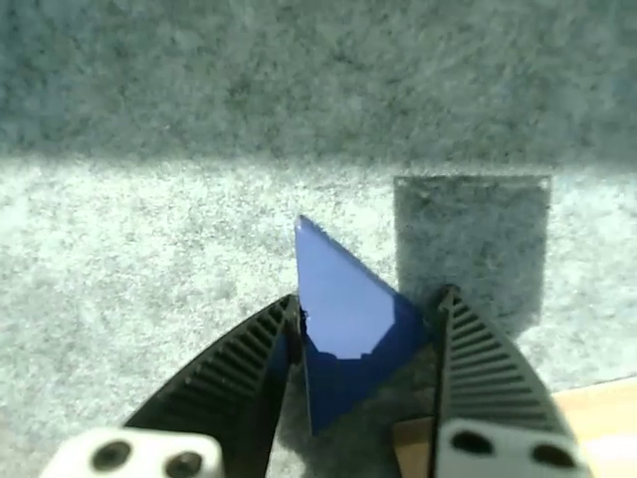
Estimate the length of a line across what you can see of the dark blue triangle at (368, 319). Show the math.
True size ≈ 3.2 cm
Opposite edges: (300, 325), (423, 315)
Size in the image = sqrt((423 - 300)^2 + (325 - 315)^2) = 123 px
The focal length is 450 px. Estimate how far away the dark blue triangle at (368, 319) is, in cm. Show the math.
Distance from the camera = focal length * true size / size in the image = 450 * 3.2 / 123 = 11.7 cm
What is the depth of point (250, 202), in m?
0.106
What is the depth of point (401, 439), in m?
0.129
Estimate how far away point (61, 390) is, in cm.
13.1
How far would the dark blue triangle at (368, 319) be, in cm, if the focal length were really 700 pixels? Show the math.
Distance from the camera = focal length * true size / size in the image = 700 * 3.2 / 123 = 18.2 cm
